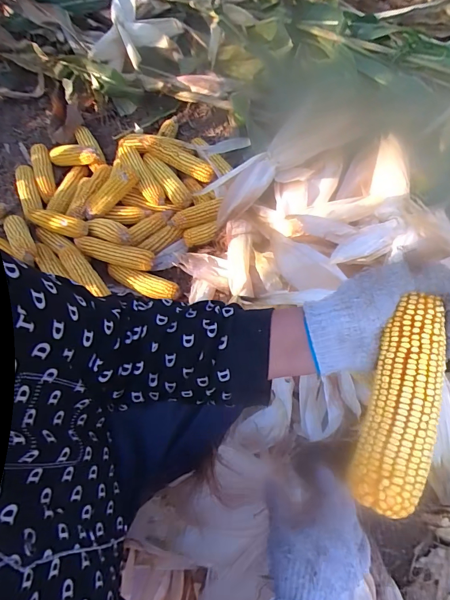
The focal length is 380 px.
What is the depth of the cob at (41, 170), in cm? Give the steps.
Endpoints: (35, 144), (49, 201)
Actual size ~ 17.7 cm
Size in the image = sqrt((49 - 35)**2 + (201 - 144)**2) = 59 px
Depth = focal length * actual size / size in the image = 380 * 17.7 / 59 = 114.0 cm
